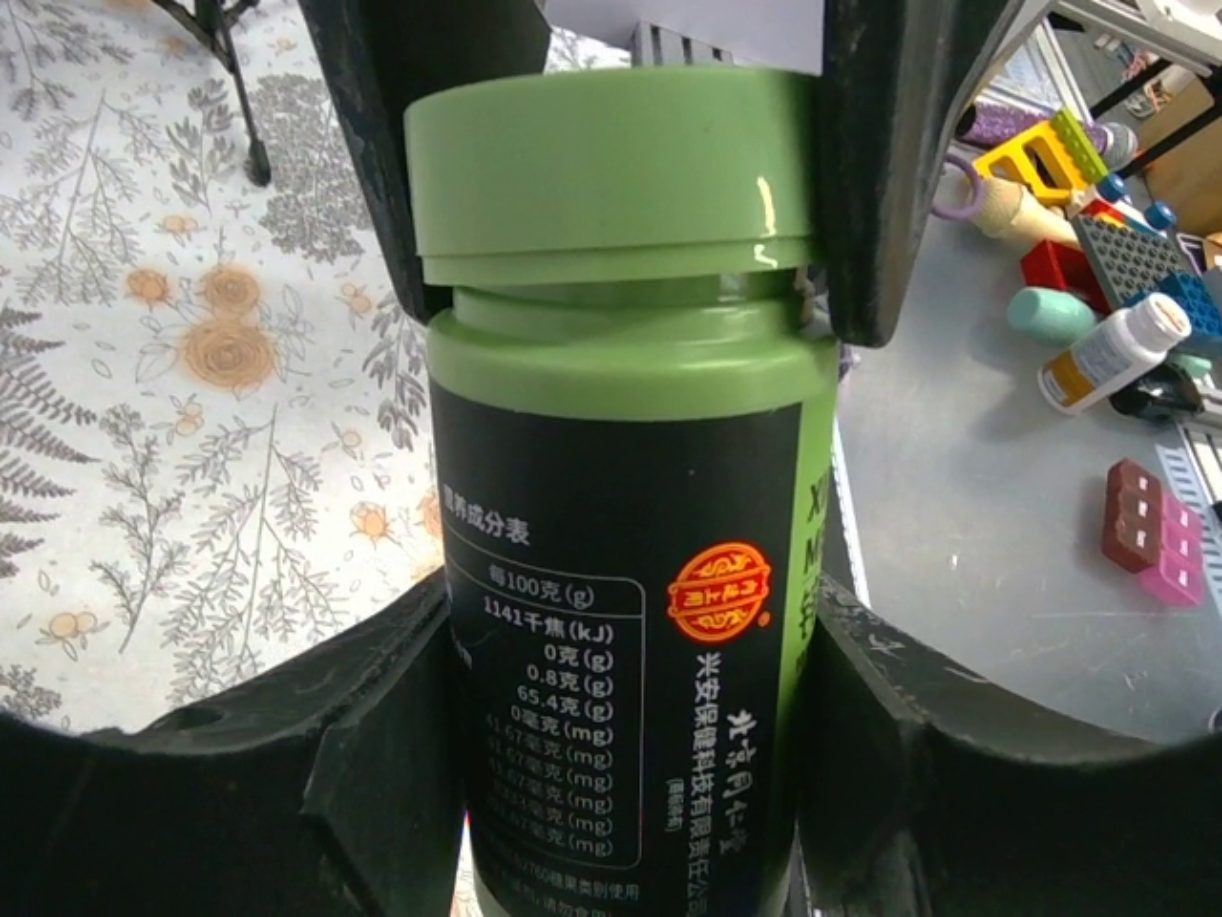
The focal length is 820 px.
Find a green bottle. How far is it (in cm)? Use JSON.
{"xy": [636, 367], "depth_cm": 8.1}
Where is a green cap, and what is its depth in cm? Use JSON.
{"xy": [596, 176], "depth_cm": 7.6}
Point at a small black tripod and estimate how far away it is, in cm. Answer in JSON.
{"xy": [220, 46], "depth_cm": 49.8}
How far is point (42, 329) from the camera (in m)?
0.40
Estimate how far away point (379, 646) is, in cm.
9.6
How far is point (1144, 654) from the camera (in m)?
0.58
